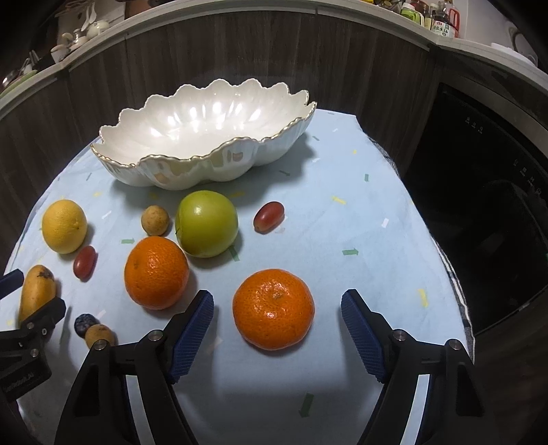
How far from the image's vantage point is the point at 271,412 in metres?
0.087

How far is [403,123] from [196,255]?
2.384 ft

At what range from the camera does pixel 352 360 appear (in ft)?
0.351

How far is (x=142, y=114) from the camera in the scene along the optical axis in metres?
0.245

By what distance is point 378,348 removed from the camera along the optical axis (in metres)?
0.065

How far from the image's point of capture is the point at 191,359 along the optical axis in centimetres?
7.8

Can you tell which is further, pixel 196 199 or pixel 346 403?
pixel 196 199

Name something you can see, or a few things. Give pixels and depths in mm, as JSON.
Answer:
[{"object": "pale blue cloth", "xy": [343, 223], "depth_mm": 177}, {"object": "white scalloped bowl", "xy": [219, 161], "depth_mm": 146}]

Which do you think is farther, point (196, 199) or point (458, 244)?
point (458, 244)

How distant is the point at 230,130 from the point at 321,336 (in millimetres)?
293

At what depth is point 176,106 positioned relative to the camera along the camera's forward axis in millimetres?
282

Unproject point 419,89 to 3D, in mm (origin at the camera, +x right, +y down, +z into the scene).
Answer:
(444, -459, 426)

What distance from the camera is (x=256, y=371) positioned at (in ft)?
0.338

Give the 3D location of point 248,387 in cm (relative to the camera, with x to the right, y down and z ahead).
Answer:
(-1.6, 8.6, 9.6)

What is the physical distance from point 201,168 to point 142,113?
23.2 centimetres

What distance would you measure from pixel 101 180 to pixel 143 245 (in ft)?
0.662

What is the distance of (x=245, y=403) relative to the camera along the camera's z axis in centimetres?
9.0

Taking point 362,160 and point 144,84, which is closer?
point 362,160
